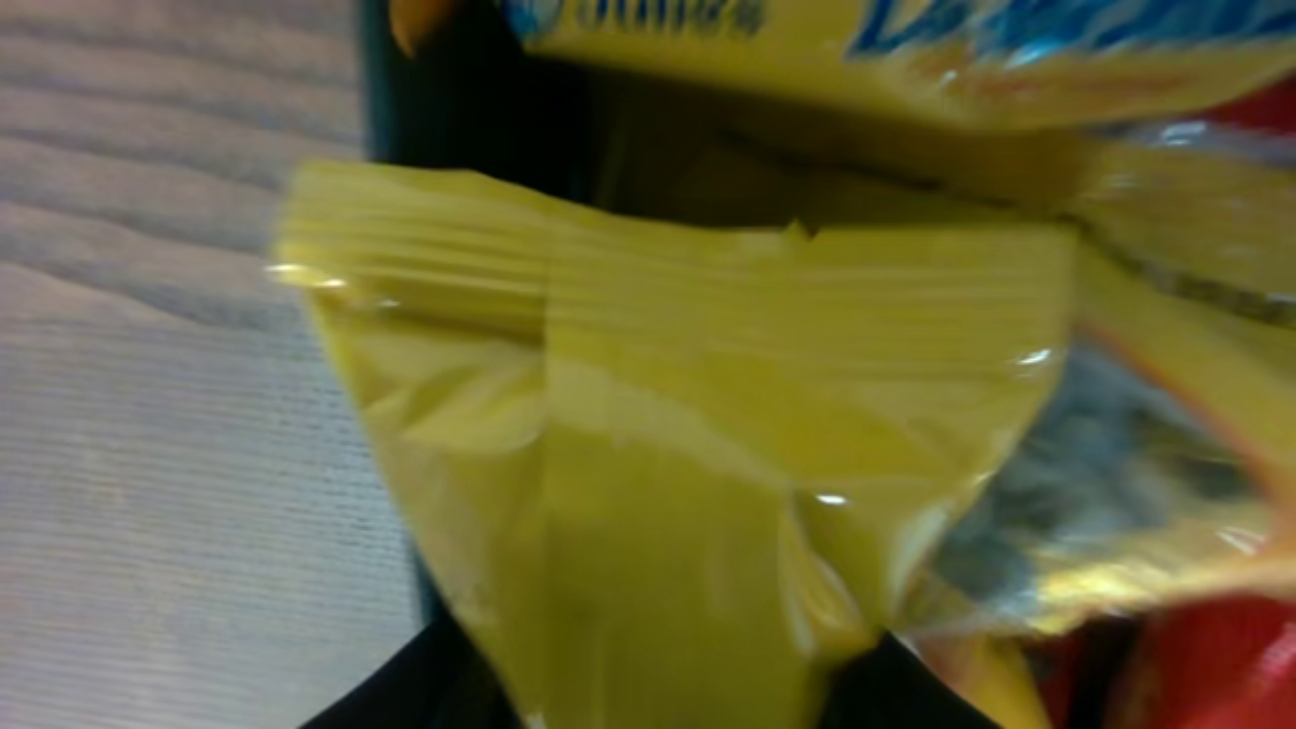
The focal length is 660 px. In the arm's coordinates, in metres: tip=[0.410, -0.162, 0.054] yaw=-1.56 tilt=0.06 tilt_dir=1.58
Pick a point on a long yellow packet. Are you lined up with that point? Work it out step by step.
Long yellow packet: at (695, 416)
Where the gripper would land: (665, 391)
Offset right in the picture: about 0.005 m
Offset up in the picture: about 0.043 m, ignoring height (the point only appears below the landing spot because of the viewpoint)
Picture right, in the arm's axes = (cos(yaw), sin(yaw)) = (cos(-1.56), sin(-1.56)) = (0.011, -1.000)
Picture up, in the arm's axes = (-sin(yaw), cos(yaw)) = (1.000, 0.011)
Move = offset right * picture right + offset up * picture up = 0.005 * (0.011, -1.000) + 0.043 * (1.000, 0.011) = (0.043, -0.005) m
New position = tip + move = (0.410, -0.162) + (0.043, -0.005) = (0.453, -0.167) m
Length of the move = sqrt(0.043^2 + (-0.005)^2) = 0.043 m
Lined up (within 0.02 m)? 0.043 >= 0.02, so no
